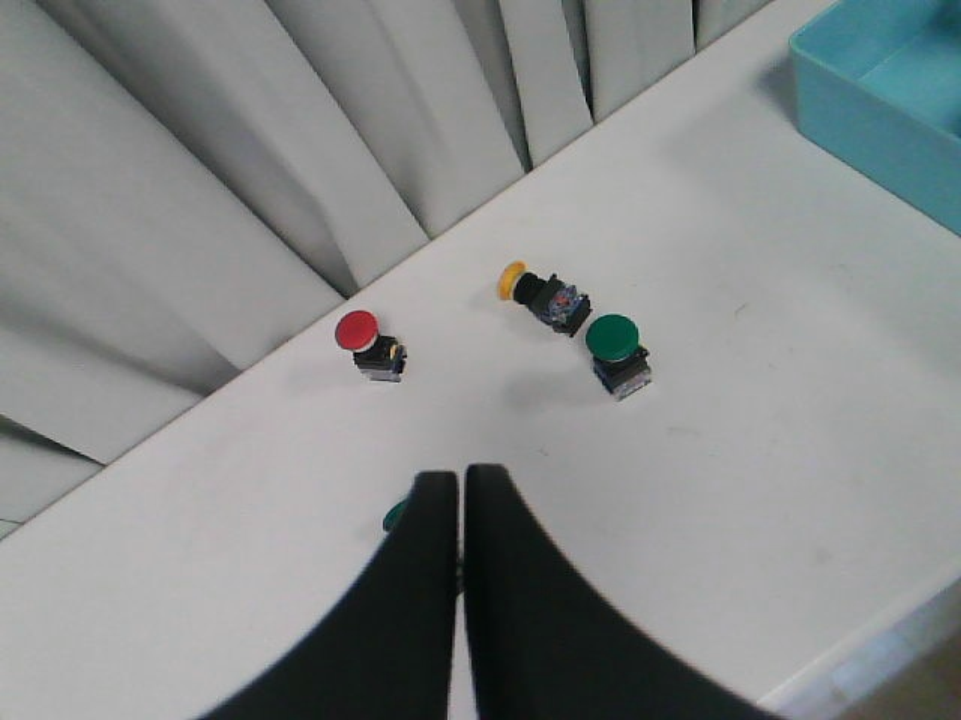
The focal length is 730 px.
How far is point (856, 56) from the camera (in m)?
0.640
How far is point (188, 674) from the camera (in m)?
0.609
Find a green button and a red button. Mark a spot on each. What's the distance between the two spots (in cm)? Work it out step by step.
Green button: pixel (611, 338), depth ≈ 54.2 cm
Red button: pixel (355, 333), depth ≈ 62.3 cm
Difference in the image plane ≈ 20.3 cm
Depth difference = 62.3 − 54.2 = 8.1 cm
Straight-line distance = √(difference in the image plane² + depth difference²) = √(20.3² + 8.1²) = 21.9 cm
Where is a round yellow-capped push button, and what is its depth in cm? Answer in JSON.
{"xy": [508, 278], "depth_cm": 65.1}
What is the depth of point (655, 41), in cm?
70.5
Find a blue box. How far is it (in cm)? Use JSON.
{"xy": [876, 60], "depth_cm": 65.9}
